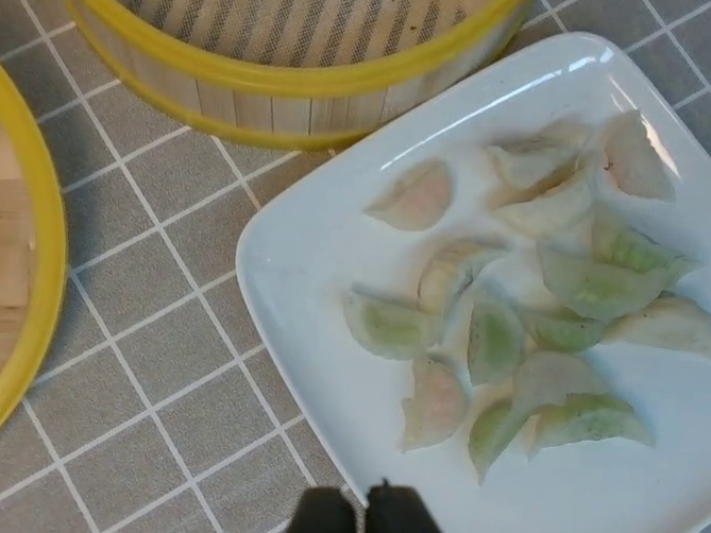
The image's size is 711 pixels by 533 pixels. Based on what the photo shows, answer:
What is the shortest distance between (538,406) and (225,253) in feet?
0.55

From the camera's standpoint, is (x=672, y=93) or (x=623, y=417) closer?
(x=623, y=417)

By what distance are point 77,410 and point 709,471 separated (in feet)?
0.98

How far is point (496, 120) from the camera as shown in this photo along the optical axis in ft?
1.60

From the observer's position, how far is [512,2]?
453mm

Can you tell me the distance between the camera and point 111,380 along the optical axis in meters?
0.45

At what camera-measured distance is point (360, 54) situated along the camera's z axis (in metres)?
0.48

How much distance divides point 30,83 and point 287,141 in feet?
0.44

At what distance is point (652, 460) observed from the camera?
45.4cm

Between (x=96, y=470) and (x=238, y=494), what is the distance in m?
0.07

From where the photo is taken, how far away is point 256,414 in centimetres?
44.9

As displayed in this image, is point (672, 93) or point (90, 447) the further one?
point (672, 93)

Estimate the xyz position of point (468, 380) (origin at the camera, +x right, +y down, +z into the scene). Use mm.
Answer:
(53, 54, 451)

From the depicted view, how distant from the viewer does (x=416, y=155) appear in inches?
18.94

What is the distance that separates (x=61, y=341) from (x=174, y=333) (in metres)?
0.05

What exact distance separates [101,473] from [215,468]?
0.05 metres

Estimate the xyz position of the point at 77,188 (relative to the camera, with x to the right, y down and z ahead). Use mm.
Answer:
(-137, -38, 475)

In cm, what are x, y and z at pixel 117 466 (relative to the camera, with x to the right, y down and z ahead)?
(-11.0, 9.3, 43.8)

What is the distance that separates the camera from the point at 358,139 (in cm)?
48.7

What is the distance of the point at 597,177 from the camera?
487mm
